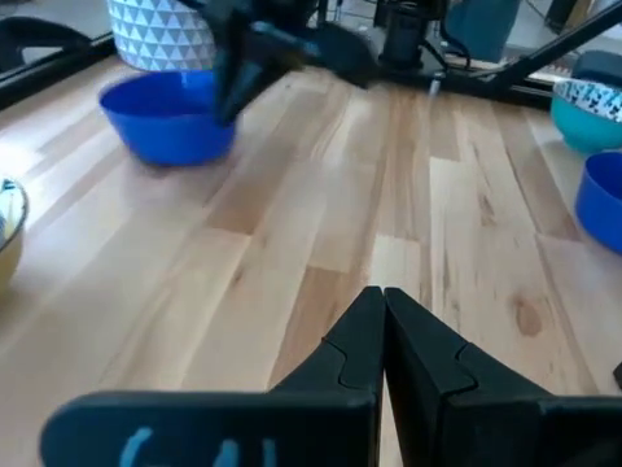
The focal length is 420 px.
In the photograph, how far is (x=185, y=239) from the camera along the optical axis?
12.13 inches

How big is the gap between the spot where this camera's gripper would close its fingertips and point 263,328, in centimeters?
15.7

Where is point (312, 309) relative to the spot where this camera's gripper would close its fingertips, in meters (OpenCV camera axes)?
(-0.019, 0.028, 0.159)

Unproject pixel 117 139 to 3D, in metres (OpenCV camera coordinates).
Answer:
(-0.177, -0.086, 0.404)

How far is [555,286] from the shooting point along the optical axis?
29.7 cm

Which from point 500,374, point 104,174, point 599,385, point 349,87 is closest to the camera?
point 500,374

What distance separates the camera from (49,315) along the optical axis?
0.823 ft

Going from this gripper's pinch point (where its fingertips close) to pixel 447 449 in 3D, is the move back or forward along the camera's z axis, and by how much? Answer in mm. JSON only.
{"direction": "back", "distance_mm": 49}

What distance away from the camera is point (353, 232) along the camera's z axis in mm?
327

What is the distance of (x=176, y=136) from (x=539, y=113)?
1.579 ft

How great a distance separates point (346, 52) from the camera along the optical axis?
0.928 ft

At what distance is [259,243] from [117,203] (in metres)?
0.12

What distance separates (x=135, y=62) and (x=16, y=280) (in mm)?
354

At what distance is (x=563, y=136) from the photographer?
1.553 ft

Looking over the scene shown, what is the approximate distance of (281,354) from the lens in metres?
0.24

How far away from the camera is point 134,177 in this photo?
36.0 cm

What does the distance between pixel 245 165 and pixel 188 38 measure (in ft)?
0.74

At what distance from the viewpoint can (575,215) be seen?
0.37 metres

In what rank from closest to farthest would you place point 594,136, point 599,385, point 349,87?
point 599,385 < point 594,136 < point 349,87

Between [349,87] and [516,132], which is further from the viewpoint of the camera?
[349,87]

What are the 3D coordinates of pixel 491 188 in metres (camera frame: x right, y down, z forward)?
(0.175, -0.043, 0.393)

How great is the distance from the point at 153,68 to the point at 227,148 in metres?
0.21

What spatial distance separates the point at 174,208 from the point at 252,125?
15.8 cm

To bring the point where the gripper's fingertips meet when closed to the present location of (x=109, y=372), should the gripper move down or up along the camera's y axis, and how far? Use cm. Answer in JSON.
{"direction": "down", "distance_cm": 5.2}

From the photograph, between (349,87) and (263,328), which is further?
(349,87)

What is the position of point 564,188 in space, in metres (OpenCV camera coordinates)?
(0.257, -0.045, 0.402)

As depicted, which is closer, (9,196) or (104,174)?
(9,196)
